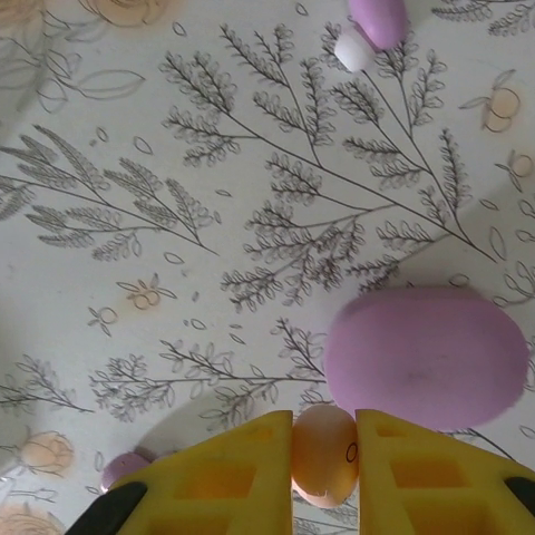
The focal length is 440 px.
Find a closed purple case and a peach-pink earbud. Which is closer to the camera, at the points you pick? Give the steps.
Closed purple case: at (426, 357), depth ≈ 12.1 cm
Peach-pink earbud: at (324, 455), depth ≈ 8.6 cm
Comparison: 8.6 < 12.1
Closer to the camera: peach-pink earbud
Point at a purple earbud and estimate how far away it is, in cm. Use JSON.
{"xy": [372, 22], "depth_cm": 12.0}
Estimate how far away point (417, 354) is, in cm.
12.1
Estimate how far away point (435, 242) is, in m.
0.143
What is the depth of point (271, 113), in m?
0.136
